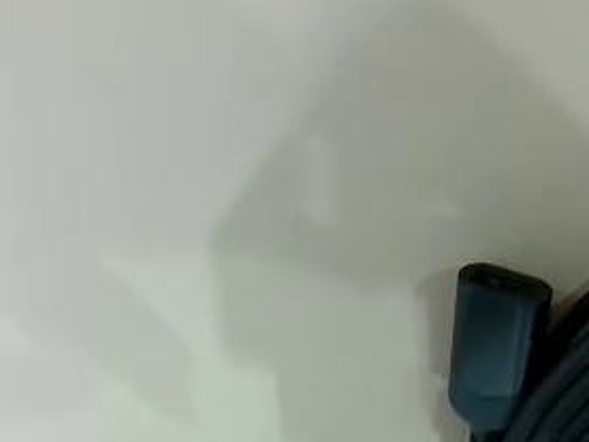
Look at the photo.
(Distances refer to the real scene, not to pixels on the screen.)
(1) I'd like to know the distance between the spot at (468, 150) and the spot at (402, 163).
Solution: approx. 13 mm
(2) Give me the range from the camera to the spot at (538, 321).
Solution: approx. 139 mm
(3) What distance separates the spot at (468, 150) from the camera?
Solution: approx. 144 mm
